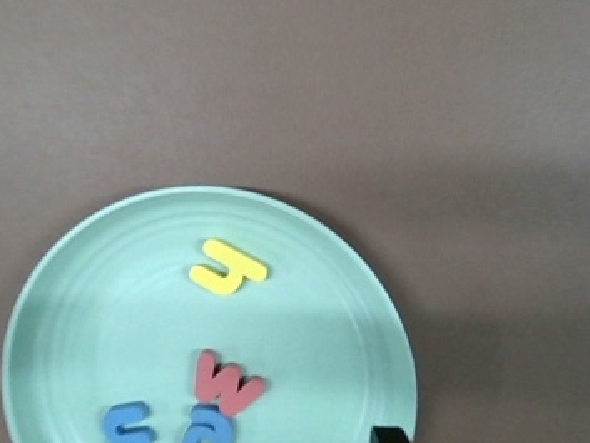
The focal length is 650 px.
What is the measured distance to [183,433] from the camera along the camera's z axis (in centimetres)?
33.1

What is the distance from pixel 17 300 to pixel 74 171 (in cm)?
7.0

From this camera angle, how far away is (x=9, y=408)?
0.31 m

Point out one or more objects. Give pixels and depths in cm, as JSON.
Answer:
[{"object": "lowercase yellow letter", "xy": [231, 268], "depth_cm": 31.6}, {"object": "green plate", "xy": [40, 308], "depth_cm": 31.2}]

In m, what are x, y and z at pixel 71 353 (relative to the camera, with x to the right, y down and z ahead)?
(-0.115, 0.068, 0.324)

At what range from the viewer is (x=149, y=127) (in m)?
0.32

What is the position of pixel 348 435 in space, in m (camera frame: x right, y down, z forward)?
(0.026, 0.105, 0.325)

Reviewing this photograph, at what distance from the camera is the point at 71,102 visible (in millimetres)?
316

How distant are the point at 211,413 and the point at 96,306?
3.13 inches

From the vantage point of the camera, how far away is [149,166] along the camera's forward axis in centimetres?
31.9

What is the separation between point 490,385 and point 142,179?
19.9 centimetres

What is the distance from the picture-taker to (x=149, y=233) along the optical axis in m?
0.31

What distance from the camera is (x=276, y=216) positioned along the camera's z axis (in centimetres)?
30.0

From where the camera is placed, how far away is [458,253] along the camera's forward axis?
322mm

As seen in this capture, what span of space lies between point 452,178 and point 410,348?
83mm
